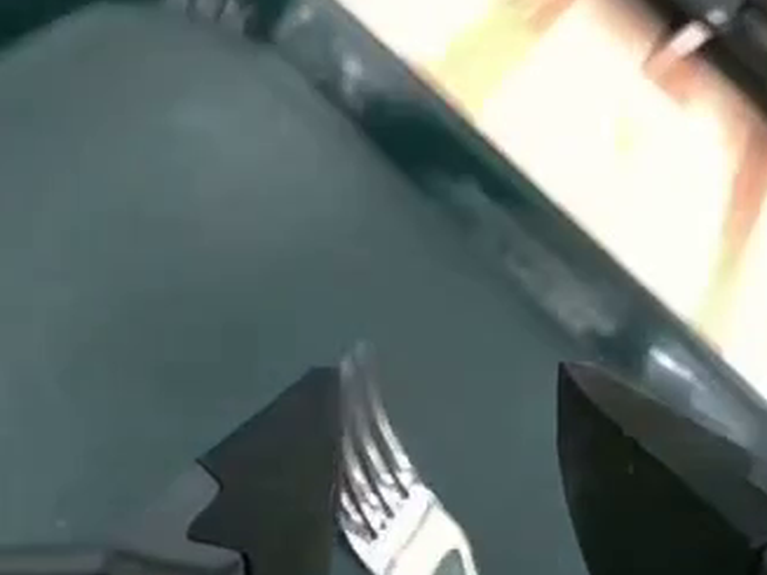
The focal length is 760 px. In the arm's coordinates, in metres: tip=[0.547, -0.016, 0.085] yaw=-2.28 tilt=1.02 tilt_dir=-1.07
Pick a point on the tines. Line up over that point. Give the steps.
Tines: pixel (376, 475)
Going straight down, the gripper lands at: (239, 523)
Offset right in the image ≈ 0.034 m
Offset up in the image ≈ 0.016 m
Image right, in the arm's axes = (cos(yaw), sin(yaw)) = (cos(-2.28), sin(-2.28)) = (-0.651, -0.759)
Image up, in the arm's axes = (-sin(yaw), cos(yaw)) = (0.759, -0.651)
Move = offset right × image right + offset up × image up = 0.034 × (-0.651, -0.759) + 0.016 × (0.759, -0.651) = (-0.010, -0.036) m
Goal = tip + move = (0.547, -0.016) + (-0.010, -0.036) = (0.537, -0.052) m
Distance to move = √((-0.010)² + (-0.036)²) = 0.037 m
Lined up already (within 0.02 m)? 0.037 ≥ 0.02, so no
